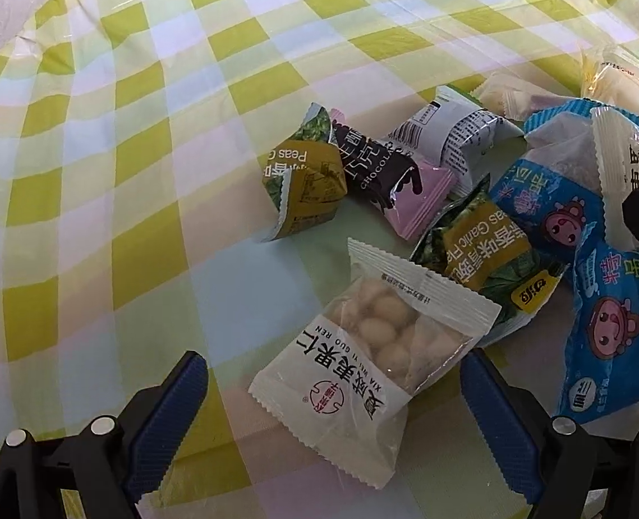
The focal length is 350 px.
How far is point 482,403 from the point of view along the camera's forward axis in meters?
0.09

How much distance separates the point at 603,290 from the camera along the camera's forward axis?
0.288 ft

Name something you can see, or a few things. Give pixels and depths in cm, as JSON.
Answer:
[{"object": "nut packet", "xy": [366, 366], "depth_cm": 11.6}]

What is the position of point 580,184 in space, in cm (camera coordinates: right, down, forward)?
(10.4, -3.0, 10.7)

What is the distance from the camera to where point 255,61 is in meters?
0.27

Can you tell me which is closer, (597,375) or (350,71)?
(597,375)

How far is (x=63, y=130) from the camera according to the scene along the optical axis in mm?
254

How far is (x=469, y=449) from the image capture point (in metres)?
0.11

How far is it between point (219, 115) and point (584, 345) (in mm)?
268

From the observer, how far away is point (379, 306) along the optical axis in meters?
0.13

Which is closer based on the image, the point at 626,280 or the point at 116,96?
the point at 626,280

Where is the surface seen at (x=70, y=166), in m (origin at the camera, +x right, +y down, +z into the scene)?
(-0.225, -0.083, 0.244)

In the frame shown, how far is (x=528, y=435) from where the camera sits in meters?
0.06

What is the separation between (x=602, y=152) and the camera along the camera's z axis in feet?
0.29

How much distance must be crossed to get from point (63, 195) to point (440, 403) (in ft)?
1.01

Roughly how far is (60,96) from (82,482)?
394mm

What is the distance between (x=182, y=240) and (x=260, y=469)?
0.422 feet

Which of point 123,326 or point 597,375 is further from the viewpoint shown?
point 123,326
